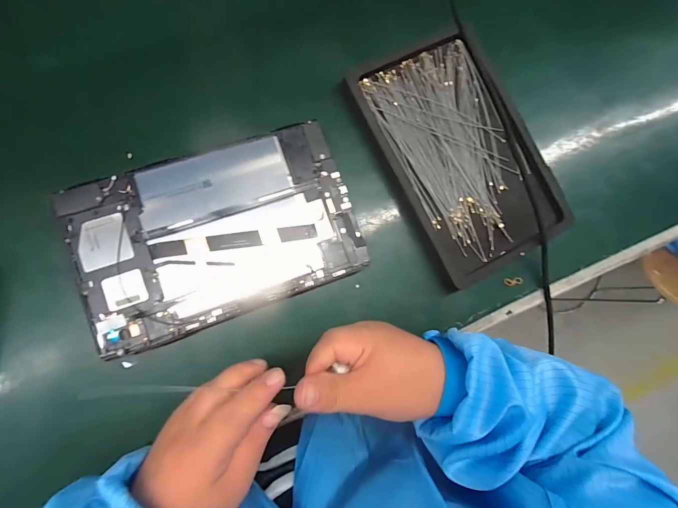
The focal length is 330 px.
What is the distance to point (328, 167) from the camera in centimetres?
31.5

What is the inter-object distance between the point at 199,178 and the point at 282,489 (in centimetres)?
26.8

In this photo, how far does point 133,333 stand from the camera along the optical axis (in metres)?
0.278

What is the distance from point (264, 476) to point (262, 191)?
24.1cm

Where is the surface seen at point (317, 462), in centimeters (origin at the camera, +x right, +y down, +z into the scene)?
(-1.7, 16.8, 26.7)

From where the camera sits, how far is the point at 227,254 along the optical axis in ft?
0.977

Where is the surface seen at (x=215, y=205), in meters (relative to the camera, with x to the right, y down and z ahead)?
(-0.112, -0.045, 0.303)

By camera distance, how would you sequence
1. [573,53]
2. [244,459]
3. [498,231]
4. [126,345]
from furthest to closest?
1. [573,53]
2. [498,231]
3. [126,345]
4. [244,459]

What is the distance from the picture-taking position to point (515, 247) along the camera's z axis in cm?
34.3

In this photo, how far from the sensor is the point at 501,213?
13.61 inches

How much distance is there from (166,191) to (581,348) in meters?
1.456

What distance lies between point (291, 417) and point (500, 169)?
33.2cm

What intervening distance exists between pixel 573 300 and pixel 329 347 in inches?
52.28

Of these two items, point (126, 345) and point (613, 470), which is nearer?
point (613, 470)

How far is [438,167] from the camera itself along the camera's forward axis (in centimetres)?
34.4

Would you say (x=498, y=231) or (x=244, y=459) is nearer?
(x=244, y=459)

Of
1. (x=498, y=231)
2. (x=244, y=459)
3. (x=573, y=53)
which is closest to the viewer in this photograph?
(x=244, y=459)

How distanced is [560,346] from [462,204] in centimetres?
123.6

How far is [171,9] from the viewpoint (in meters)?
0.329

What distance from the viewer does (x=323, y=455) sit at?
0.274m

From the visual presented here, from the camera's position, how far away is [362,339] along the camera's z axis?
0.221 meters

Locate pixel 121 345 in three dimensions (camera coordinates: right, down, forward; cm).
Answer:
(-18.0, 7.6, 27.5)

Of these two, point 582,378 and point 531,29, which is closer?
point 582,378
